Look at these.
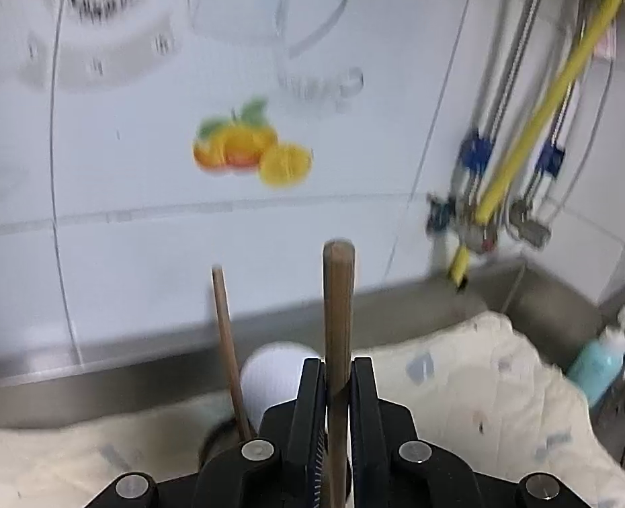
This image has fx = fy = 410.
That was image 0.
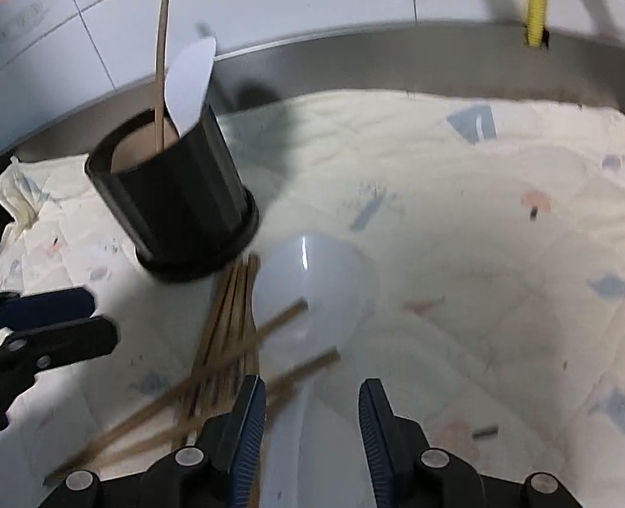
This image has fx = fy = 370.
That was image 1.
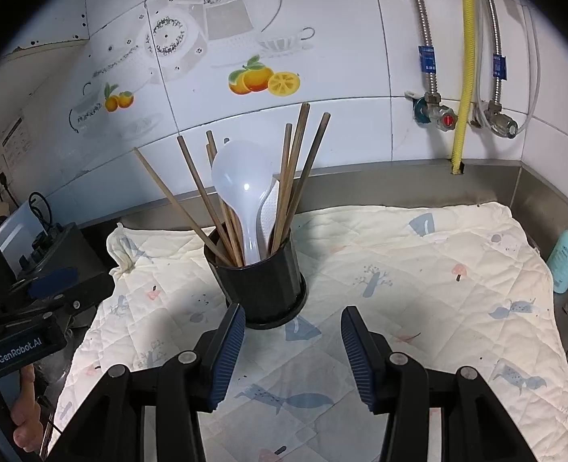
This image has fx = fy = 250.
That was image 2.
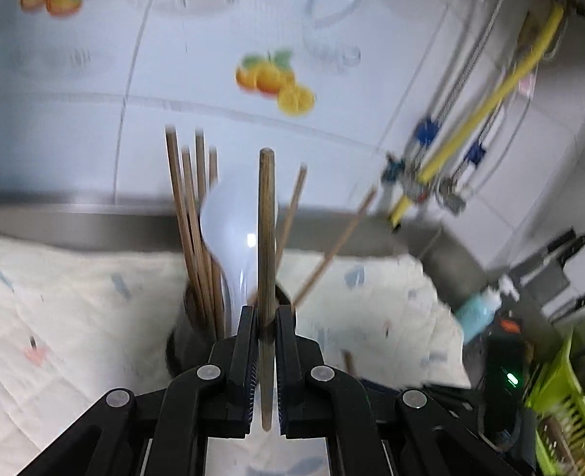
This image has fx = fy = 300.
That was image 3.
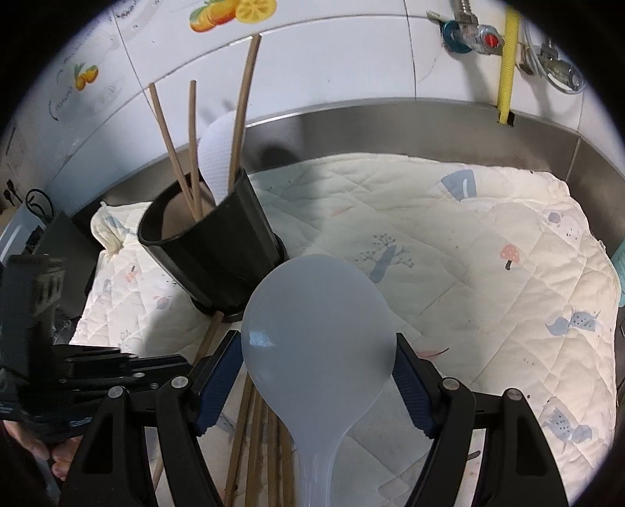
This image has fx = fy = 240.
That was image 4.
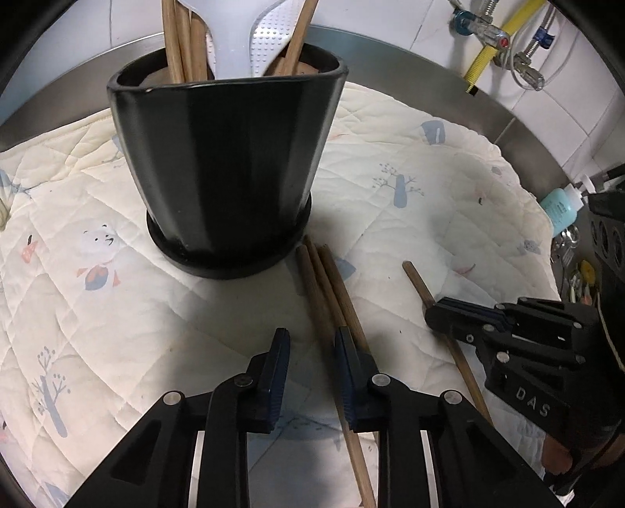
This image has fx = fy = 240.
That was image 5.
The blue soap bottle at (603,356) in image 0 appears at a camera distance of 18 in.
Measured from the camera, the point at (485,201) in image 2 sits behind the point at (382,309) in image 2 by 3 in.
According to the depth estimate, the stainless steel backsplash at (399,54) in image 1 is 12 in from the camera.
